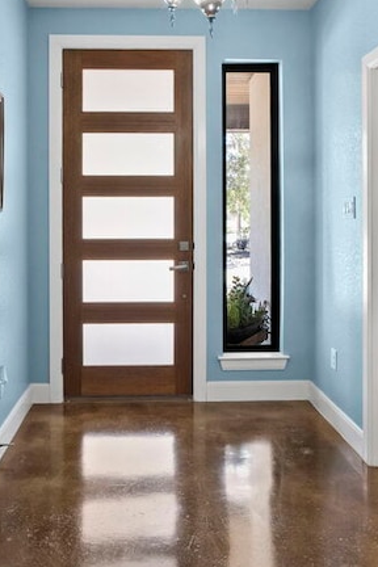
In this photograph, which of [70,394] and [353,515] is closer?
[353,515]

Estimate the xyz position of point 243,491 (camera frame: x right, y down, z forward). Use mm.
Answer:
(243, 940, 2881)

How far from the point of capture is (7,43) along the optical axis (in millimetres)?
3228

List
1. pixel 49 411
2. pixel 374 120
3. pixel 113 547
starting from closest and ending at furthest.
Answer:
1. pixel 113 547
2. pixel 374 120
3. pixel 49 411

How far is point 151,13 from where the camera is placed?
12.6ft

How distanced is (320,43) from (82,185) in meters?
1.83

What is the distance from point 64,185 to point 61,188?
0.05 metres

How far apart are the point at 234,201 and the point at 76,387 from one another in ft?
5.64

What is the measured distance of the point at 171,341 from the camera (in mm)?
4157

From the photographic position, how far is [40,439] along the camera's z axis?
3464 mm

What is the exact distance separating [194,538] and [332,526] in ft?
1.89

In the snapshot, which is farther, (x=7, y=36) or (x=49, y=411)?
(x=49, y=411)

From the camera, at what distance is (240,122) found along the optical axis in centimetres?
432

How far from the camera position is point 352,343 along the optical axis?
3480 millimetres

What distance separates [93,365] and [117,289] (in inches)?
21.5

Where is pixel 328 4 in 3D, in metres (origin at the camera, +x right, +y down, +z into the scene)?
(0.87, -1.74, 3.59)

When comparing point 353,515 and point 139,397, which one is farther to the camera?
point 139,397

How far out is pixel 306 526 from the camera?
2.58 meters

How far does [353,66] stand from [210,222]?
1.36 m

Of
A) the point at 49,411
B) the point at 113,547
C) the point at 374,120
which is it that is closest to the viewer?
the point at 113,547

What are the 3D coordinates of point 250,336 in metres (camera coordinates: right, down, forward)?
(0.43, 0.36, 4.38)

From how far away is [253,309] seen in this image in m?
4.39

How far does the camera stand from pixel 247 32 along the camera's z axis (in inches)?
156
